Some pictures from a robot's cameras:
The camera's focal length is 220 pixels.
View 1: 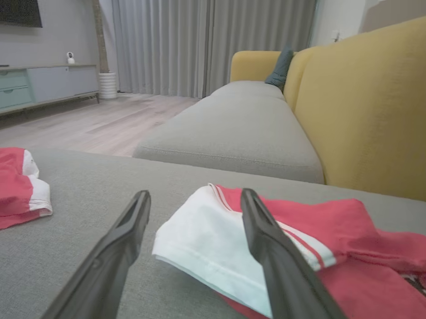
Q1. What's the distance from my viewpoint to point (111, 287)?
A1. around 0.06 meters

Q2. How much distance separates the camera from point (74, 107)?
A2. around 2.76 meters

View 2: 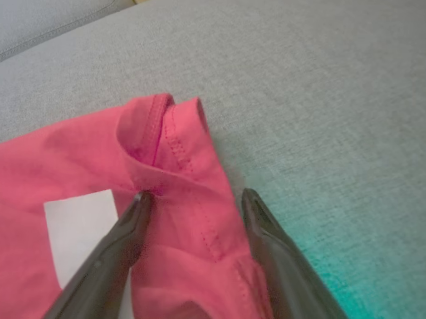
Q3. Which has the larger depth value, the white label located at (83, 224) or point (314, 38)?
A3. point (314, 38)

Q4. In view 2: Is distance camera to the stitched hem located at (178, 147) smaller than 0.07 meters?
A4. no

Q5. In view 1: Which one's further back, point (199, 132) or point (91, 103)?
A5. point (91, 103)

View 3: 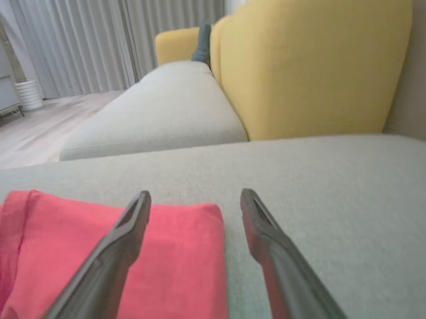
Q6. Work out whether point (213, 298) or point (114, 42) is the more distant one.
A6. point (114, 42)

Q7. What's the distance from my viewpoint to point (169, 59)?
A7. around 2.68 meters

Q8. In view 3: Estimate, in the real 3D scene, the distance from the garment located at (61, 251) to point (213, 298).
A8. around 0.12 meters

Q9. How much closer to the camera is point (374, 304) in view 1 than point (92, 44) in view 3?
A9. 3.14 meters

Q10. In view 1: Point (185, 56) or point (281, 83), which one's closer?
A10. point (281, 83)

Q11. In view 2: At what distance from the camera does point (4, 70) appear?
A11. around 0.22 meters

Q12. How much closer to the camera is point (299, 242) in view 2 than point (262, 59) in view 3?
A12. 0.43 meters

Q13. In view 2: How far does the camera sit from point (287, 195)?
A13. around 0.11 meters

